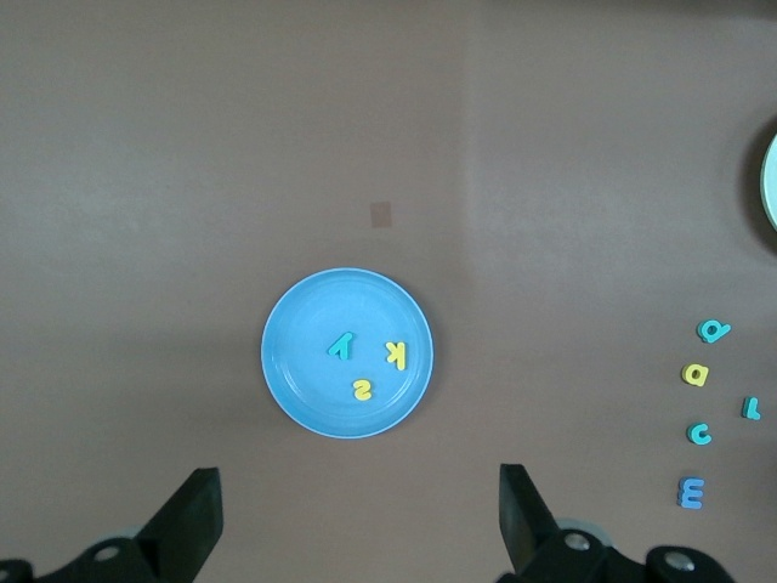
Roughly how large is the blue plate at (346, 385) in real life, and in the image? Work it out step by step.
True span ≈ 19.9 cm
Edges: (261, 353), (432, 353)
Span in pixels = 432 - 261 = 171 px
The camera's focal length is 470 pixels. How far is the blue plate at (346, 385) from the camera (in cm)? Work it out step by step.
Distance from the camera = focal length * true span / span in pixels = 470 * 19.9 / 171 = 54.7 cm
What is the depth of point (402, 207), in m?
0.556
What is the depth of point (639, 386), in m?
0.561
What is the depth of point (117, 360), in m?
0.572
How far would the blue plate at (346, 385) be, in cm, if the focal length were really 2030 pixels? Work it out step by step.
Distance from the camera = focal length * true span / span in pixels = 2030 * 19.9 / 171 = 236.2 cm
